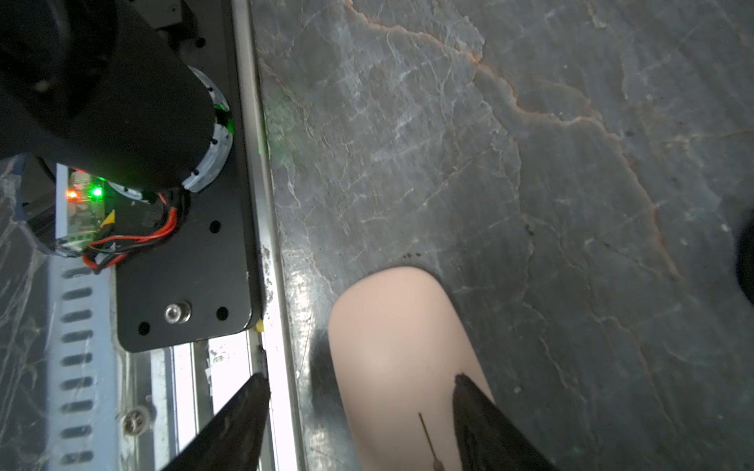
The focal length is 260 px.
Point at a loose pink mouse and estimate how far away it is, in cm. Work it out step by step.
Location: (399, 325)
Opposite edges: (340, 394), (475, 355)
Apparent span = √((475 - 340)² + (394 - 355)²) = 141 px
Real span ≈ 5.7 cm
Depth = focal length · real span / apparent span = 260 · 5.7 / 141 = 10.5 cm
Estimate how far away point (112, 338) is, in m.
0.137
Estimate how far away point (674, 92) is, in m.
0.131
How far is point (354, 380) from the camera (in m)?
0.107
